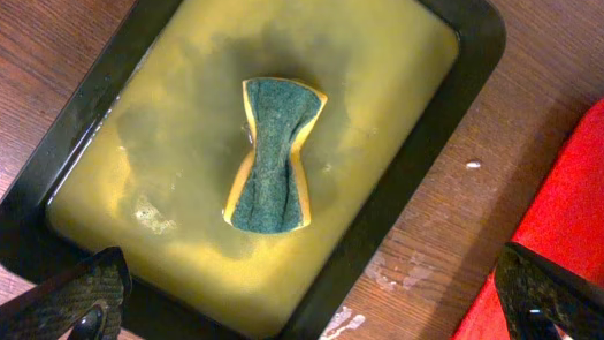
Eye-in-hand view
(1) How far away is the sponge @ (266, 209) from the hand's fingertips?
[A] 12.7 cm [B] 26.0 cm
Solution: [A]
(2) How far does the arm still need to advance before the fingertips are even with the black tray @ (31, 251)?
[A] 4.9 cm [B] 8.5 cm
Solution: [B]
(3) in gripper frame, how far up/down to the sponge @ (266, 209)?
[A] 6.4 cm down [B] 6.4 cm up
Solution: [A]
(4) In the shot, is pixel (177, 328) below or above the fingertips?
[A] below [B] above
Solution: [A]
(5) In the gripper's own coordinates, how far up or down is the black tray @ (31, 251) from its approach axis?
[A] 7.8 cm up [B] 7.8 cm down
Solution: [B]
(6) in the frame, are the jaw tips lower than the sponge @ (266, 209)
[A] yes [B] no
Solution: [A]
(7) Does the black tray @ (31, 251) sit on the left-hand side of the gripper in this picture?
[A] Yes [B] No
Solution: [A]
